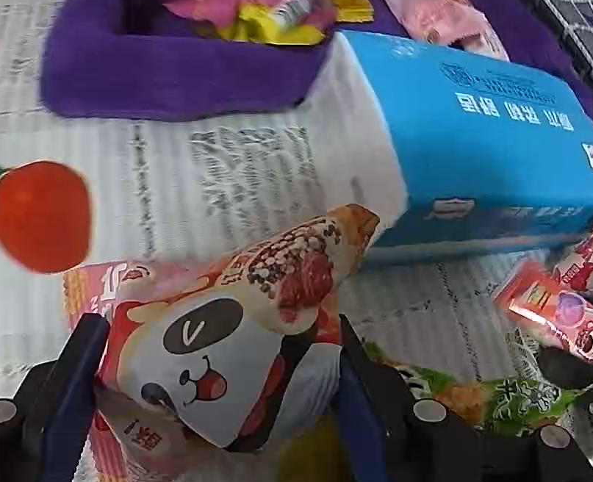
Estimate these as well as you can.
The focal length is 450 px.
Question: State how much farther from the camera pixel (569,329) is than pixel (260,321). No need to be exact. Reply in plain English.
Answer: 0.08 m, approximately.

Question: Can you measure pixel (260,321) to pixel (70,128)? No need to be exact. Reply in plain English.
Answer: About 0.14 m, straight-line.

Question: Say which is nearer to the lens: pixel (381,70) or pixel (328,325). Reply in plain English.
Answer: Pixel (328,325) sits closer.

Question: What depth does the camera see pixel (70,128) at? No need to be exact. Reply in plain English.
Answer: I'd say 0.18 m.

